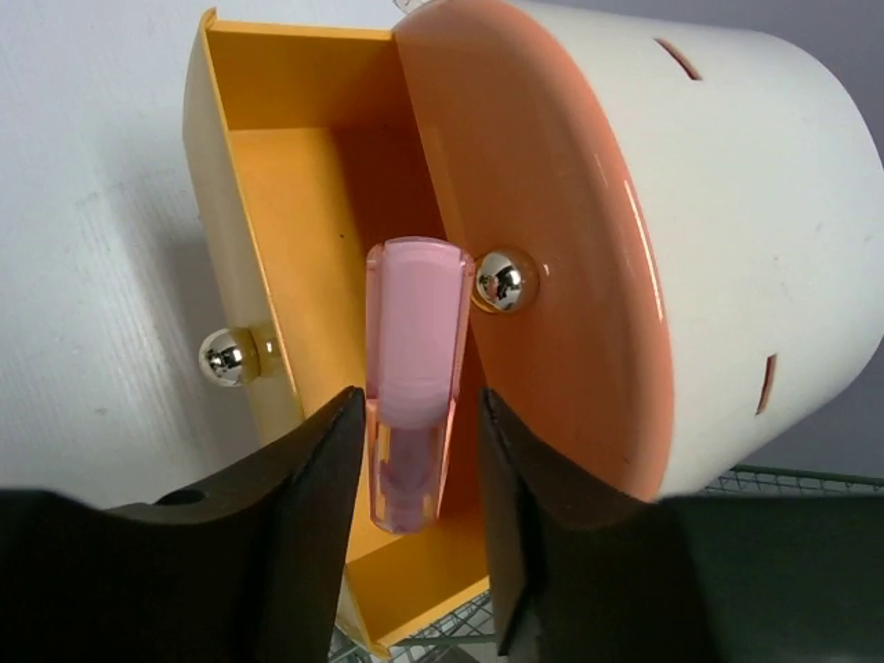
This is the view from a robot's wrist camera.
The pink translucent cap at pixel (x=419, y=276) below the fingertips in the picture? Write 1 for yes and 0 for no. 0.
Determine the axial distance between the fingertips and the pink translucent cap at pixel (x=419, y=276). Looking down the gripper's axis, the fingertips are behind the pink translucent cap at pixel (x=419, y=276) by 1.3 centimeters.
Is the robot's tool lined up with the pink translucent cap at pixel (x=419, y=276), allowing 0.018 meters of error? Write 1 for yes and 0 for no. 0
